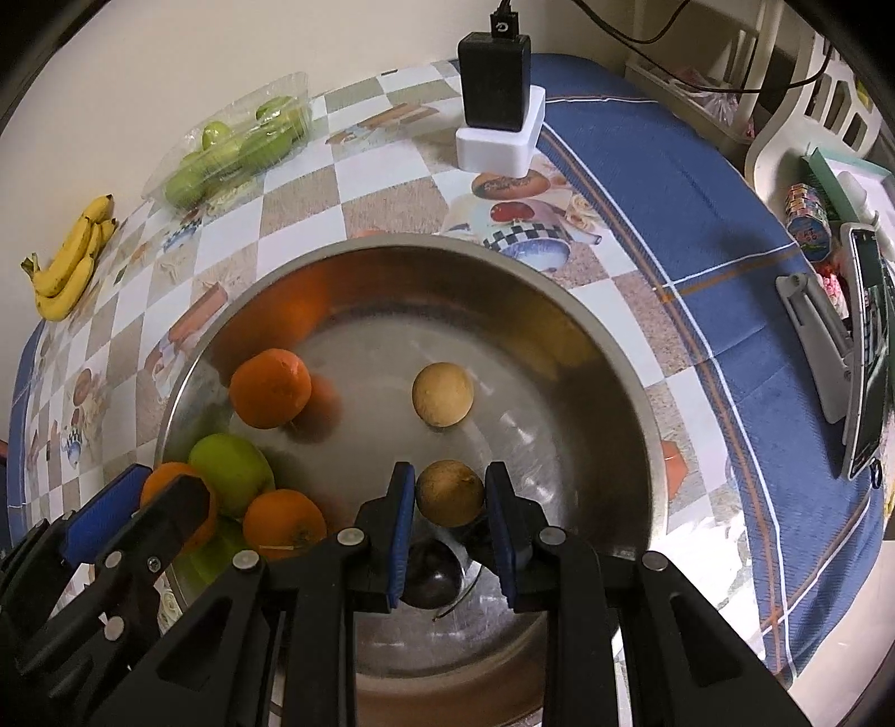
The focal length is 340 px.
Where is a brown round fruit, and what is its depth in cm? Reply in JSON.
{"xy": [451, 492], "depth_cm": 11.6}
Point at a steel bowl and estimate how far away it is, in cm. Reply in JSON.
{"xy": [616, 358], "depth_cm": 11.8}
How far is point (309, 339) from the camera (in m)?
0.17
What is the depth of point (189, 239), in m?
0.23
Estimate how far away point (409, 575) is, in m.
0.11
